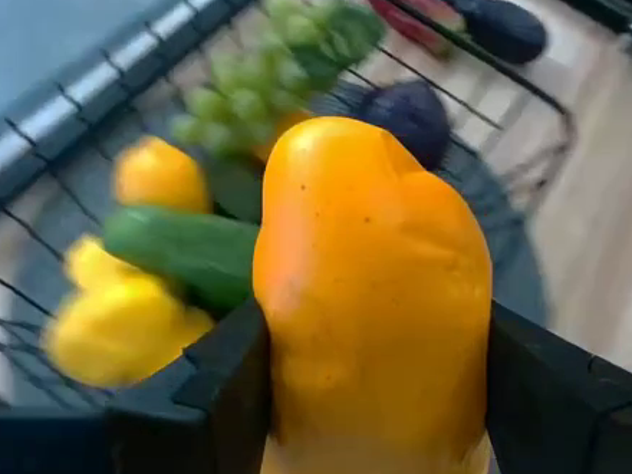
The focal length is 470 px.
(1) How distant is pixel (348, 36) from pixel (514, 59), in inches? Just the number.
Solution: 9.5
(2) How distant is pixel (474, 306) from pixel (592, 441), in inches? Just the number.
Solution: 1.2
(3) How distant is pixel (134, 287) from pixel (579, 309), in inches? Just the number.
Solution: 12.3
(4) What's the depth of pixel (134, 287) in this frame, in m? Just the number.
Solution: 0.235
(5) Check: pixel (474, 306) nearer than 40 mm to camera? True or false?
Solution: false
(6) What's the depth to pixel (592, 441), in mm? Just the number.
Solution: 61
